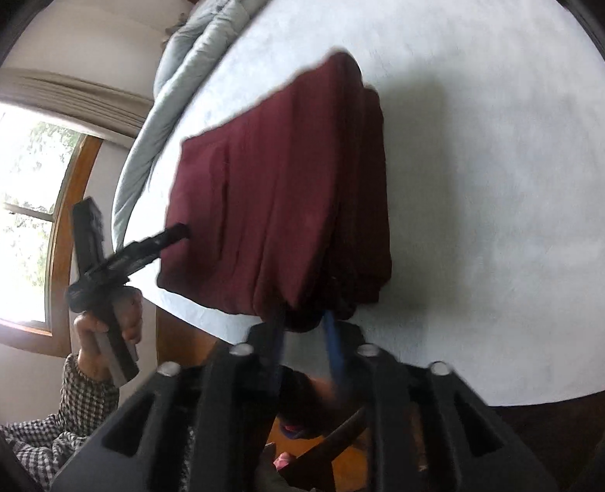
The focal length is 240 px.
**I need to know if the spot at 457,288 is closer than 20 cm to the camera. True or false?**
true

**For this image, determine the depth of the spot at 114,136. Tell me briefly.**
Its depth is about 102.9 cm.

**What is the distance between the camera and the spot at 379,135? Tell me briefly.**
Approximately 16.1 cm.

**Let me know the depth of the spot at 479,174. Tell me briefly.**
Estimated at 11.2 cm.

**How far off is the spot at 114,136 from the spot at 349,207? Tell me briefly.**
Close to 165.6 cm.

